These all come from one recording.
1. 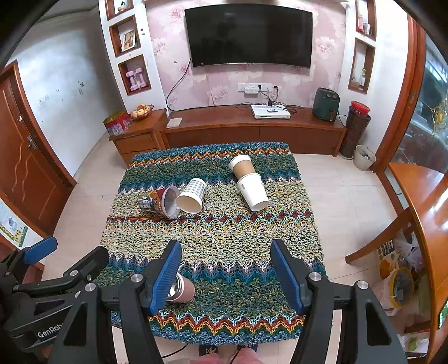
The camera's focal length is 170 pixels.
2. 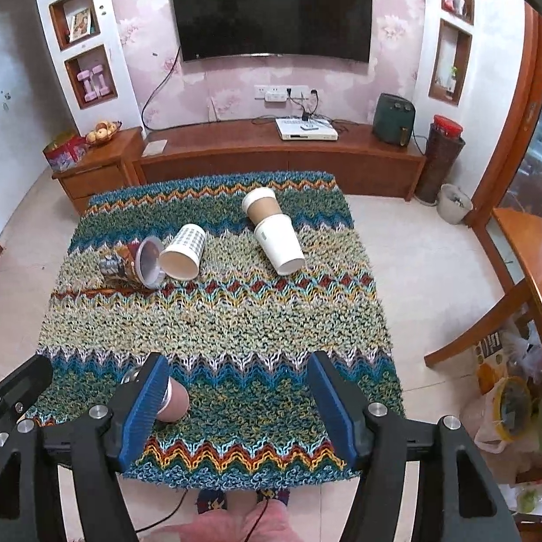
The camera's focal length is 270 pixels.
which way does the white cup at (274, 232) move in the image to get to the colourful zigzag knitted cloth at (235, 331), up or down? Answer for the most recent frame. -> down
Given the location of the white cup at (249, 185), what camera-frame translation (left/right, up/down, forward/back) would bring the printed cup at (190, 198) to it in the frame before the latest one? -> right 14.9 cm; up 3.5 cm; forward 1.5 cm
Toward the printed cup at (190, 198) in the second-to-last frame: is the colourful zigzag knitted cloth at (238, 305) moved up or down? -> up
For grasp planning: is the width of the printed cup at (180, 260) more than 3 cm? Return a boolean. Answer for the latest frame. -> true
